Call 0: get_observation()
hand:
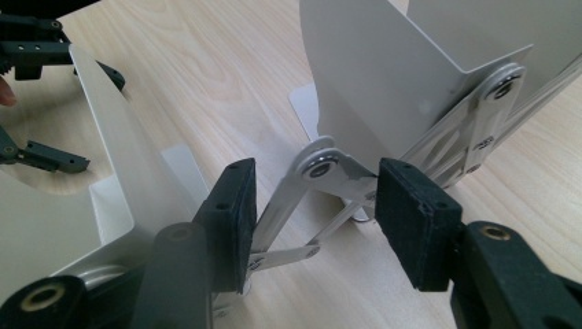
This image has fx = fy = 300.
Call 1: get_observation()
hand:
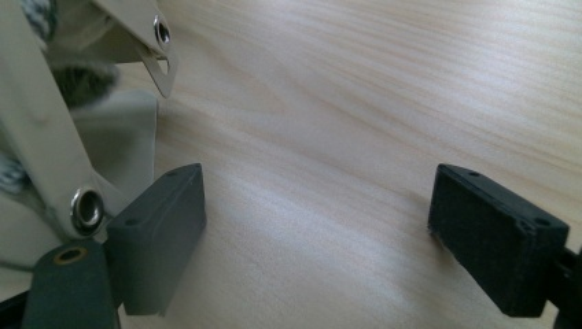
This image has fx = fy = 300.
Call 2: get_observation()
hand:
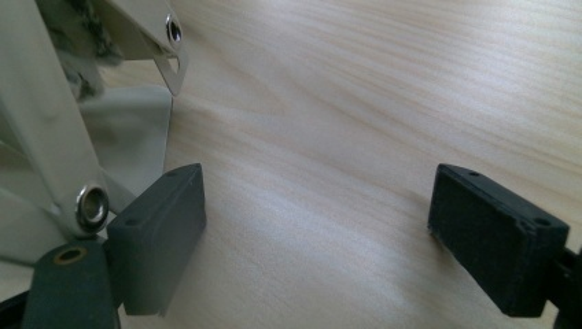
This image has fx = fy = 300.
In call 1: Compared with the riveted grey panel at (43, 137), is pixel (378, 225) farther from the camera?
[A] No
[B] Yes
[B]
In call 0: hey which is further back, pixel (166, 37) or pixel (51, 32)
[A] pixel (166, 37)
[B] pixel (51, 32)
[A]
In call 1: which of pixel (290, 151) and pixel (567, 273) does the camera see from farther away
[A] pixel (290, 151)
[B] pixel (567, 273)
[A]
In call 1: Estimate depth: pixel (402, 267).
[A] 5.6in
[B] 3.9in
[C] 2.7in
[B]
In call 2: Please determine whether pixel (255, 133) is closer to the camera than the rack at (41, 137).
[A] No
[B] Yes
[A]
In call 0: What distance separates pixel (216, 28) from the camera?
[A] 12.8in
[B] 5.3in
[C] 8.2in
[A]
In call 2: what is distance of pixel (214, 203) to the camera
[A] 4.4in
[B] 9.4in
[A]
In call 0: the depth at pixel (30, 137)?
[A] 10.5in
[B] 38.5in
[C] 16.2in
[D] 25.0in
[A]
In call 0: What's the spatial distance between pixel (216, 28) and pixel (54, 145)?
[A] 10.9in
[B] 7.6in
[B]
